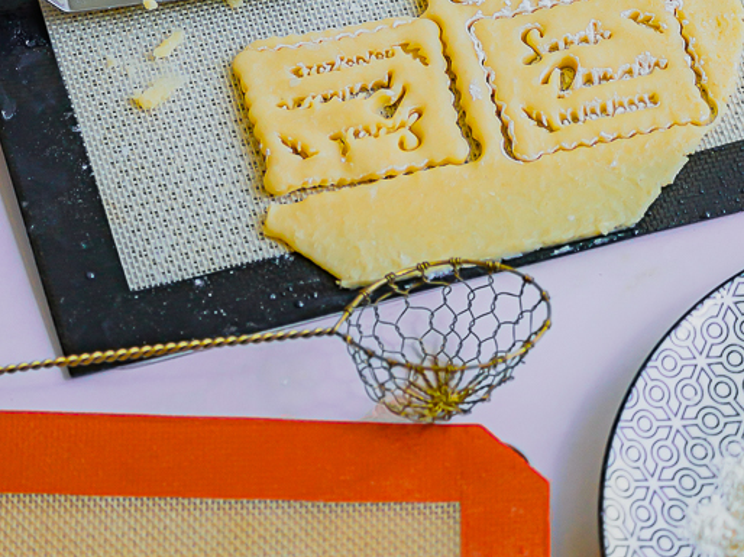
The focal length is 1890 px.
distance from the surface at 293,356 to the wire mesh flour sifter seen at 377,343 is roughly 0.03 m
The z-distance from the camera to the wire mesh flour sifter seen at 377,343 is 0.60 m.
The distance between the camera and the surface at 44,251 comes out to 0.60 m.
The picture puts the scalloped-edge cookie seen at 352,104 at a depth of 0.62 m.
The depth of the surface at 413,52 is 0.62 m.
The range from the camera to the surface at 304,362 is 0.59 m.
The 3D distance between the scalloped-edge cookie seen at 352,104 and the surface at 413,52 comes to 0.03 m.
